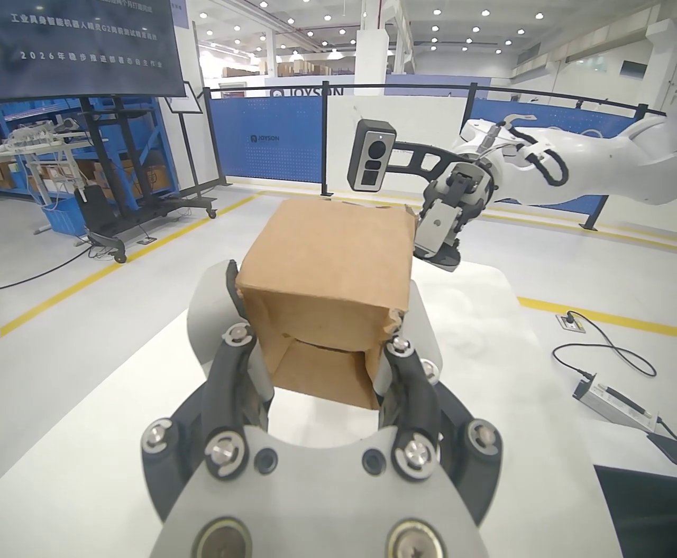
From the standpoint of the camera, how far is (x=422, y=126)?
244.2 cm

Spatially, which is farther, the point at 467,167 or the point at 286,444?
the point at 467,167

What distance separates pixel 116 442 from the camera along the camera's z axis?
0.255 meters

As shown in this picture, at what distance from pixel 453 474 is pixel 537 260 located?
2439 millimetres

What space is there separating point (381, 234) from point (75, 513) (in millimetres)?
351

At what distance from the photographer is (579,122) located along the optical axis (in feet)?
6.497

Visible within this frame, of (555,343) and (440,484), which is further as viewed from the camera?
(555,343)

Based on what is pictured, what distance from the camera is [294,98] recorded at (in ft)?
8.693

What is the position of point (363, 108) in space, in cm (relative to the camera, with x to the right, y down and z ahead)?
(41.1, -179.2, 252.0)

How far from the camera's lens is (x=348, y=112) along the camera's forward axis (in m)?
2.582

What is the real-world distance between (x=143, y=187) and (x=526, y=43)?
7601 millimetres

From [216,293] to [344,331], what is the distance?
54 millimetres

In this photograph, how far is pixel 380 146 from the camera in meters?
0.249

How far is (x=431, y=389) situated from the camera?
77 mm

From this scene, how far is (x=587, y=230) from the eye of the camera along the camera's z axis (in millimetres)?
2371

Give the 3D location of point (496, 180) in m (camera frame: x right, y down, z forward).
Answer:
(0.188, -0.111, 0.265)

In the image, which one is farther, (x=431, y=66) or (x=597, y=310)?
(x=431, y=66)

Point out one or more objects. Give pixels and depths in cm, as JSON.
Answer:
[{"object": "carton", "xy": [334, 255], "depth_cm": 10.9}]
